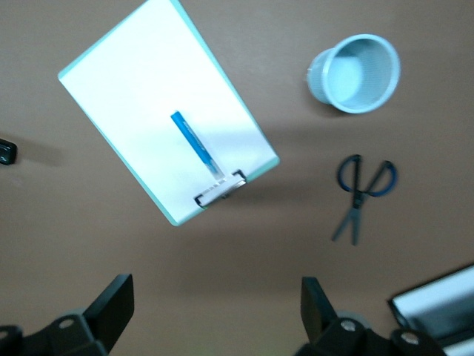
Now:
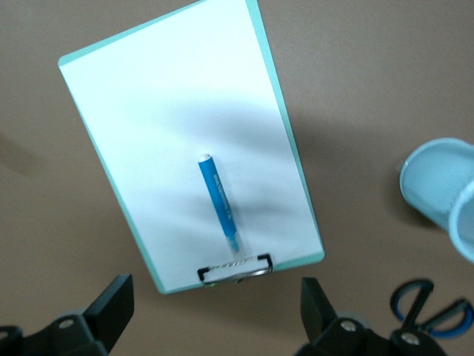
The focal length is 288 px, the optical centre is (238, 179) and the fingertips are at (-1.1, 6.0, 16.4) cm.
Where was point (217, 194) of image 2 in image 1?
[190, 135]
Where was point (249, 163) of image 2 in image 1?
[205, 107]
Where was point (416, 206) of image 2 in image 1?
[327, 101]
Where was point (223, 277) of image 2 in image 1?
[214, 197]
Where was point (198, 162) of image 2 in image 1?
[170, 115]
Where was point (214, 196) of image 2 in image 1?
[188, 137]
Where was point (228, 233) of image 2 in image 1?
[206, 161]
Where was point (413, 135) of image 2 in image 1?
[309, 52]
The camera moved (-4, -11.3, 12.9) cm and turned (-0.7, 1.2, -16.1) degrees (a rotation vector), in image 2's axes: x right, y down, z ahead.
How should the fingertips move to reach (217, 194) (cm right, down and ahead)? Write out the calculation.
Match in image 1: (190, 135)
Lens distortion: small
Without the rotation = (190, 135) rotated by (0.7, -1.2, 16.1) degrees = (198, 119)
Disparity in y = 119 − 194 = -75 px
Pixels from centre = 119 − 179 = -60 px
Depth = (focal length × move down − pixels from centre × move ahead) / disparity = (288 × (-11.3) − (-60) × 12.9) / (-75) = (-3254.4 − (-774)) / (-75) = -2480.4 / (-75) = 33.1 cm
Right of the camera = (x − centre x) × depth / focal length = (217 − 238) × 33.1 / 288 = -2.4 cm
Down from the camera = (y − centre y) × depth / focal length = (194 − 179) × 33.1 / 288 = 1.7 cm
Offset = (right, down, depth) − fingertips = (-2.4, 1.7, 33.1) − (-1.1, 6.0, 16.4) = (-1.3, -4.3, 16.7) cm
Between the fingers? no
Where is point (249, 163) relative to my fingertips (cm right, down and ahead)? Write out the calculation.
Match in image 1: (205, 107)
Lens distortion: small
Without the rotation = (205, 107) rotated by (0.7, -1.2, 16.1) degrees = (221, 96)
Disparity in y = 96 − 163 = -67 px
Pixels from centre = 96 − 179 = -83 px
Depth = (focal length × move down − pixels from centre × move ahead) / disparity = (288 × (-11.3) − (-83) × 12.9) / (-67) = (-3254.4 − (-1070.7)) / (-67) = -2183.7 / (-67) = 32.6 cm
Right of the camera = (x − centre x) × depth / focal length = (249 − 238) × 32.6 / 288 = 1.2 cm
Down from the camera = (y − centre y) × depth / focal length = (163 − 179) × 32.6 / 288 = -1.8 cm
Offset = (right, down, depth) − fingertips = (1.2, -1.8, 32.6) − (-1.1, 6.0, 16.4) = (2.3, -7.8, 16.2) cm
Between the fingers? no
